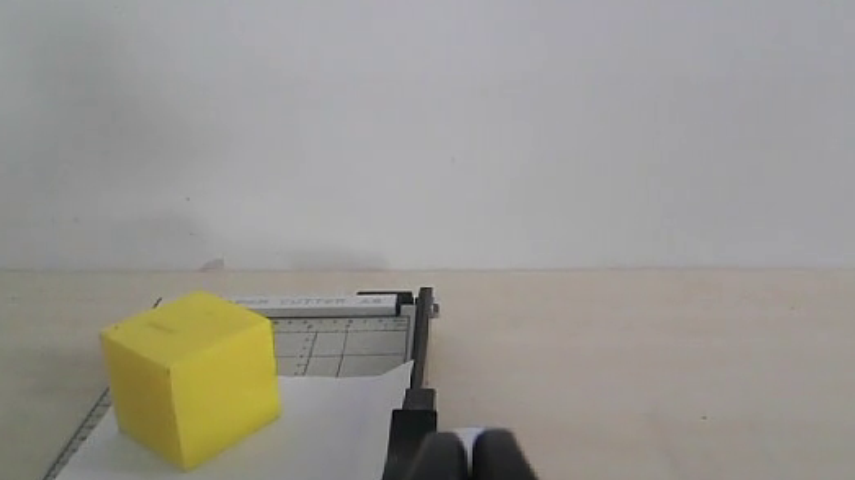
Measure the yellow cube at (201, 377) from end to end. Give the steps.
True span ~ 8.7 cm
Edges: (113, 407), (274, 353)
Span in pixels = sqrt((274 - 113)**2 + (407 - 353)**2) = 170 px
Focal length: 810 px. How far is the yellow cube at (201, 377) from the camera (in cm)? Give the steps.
Distance from the camera = focal length * true span / span in pixels = 810 * 8.7 / 170 = 41.5 cm
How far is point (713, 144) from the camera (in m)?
0.66
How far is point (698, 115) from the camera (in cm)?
64.4
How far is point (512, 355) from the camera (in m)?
0.58
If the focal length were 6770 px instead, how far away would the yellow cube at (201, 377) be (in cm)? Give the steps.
Distance from the camera = focal length * true span / span in pixels = 6770 * 8.7 / 170 = 346.5 cm
